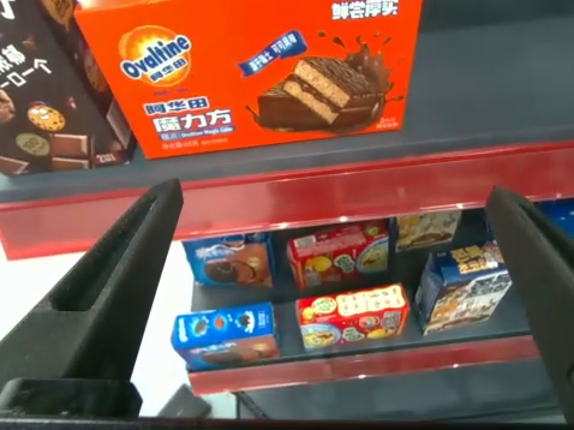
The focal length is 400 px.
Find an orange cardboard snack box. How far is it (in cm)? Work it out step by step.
Position in the image: (237, 71)
Endpoints: (106, 78), (408, 78)
Span in pixels = 408 − 106 = 302 px
True span ≈ 17.5 cm
Depth = focal length × true span / span in pixels = 400 × 17.5 / 302 = 23.2 cm
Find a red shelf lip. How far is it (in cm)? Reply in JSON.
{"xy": [431, 358], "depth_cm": 58.1}
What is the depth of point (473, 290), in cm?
50.0
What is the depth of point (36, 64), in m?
0.21
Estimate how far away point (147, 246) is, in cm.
10.1
